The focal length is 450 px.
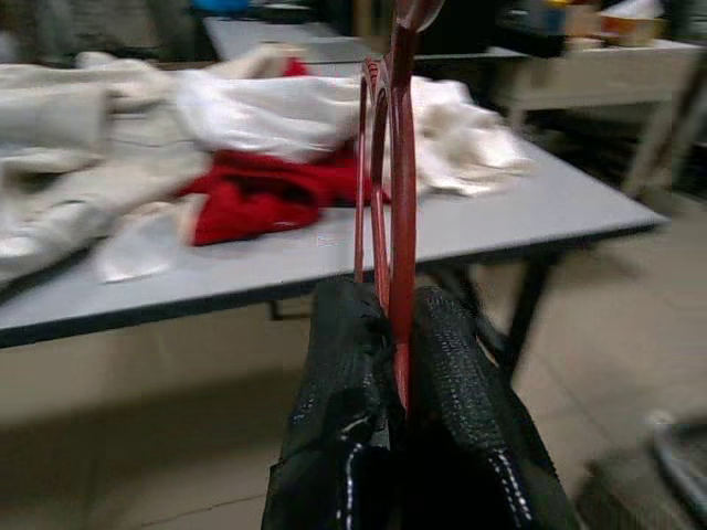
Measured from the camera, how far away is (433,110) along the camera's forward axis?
0.481 m

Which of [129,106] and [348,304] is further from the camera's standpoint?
[129,106]

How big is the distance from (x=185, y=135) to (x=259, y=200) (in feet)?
0.316

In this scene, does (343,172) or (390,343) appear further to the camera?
(343,172)

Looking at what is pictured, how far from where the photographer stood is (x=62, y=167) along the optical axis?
35.9cm

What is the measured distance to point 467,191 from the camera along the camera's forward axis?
43.5 centimetres

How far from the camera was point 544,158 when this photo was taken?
531 mm

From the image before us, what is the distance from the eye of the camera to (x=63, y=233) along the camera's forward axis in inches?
11.90

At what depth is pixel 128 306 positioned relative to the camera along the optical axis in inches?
11.02

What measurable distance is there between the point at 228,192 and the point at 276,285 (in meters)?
0.097

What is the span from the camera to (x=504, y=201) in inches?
17.05

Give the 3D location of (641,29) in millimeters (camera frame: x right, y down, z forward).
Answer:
(737, -593, 1150)

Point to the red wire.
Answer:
(397,199)

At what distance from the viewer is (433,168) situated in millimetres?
439

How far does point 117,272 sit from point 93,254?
0.031m

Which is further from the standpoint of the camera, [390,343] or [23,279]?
[23,279]

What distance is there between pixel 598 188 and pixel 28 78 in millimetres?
608

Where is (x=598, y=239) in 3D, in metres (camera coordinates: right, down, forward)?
(0.221, -0.020, 0.404)
